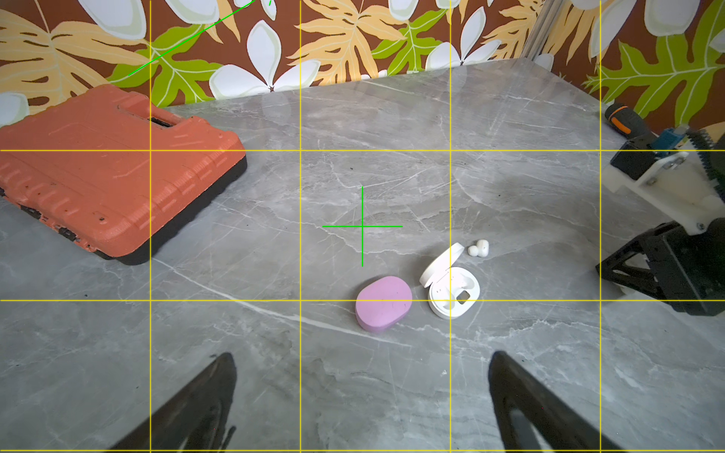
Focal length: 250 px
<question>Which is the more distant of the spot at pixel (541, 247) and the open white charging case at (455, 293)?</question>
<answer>It would be the spot at pixel (541, 247).</answer>
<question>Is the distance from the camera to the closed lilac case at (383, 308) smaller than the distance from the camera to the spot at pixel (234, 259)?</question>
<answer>Yes</answer>
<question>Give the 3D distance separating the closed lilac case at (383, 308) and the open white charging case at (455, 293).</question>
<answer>roughly 0.080 m</answer>
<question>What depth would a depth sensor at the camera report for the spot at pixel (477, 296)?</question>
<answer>Around 0.264 m.</answer>
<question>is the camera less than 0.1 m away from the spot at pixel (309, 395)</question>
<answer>No</answer>
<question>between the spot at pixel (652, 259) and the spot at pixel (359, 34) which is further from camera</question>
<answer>The spot at pixel (359, 34) lies farther out.</answer>
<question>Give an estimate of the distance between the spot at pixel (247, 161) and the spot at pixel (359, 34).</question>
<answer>I get 0.366 m.</answer>
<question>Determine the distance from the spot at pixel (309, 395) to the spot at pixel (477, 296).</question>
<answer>I'd say 0.185 m.</answer>
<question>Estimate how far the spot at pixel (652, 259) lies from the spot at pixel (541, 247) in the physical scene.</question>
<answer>0.107 m</answer>
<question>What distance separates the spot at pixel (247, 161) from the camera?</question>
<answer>Roughly 0.395 m from the viewpoint.</answer>
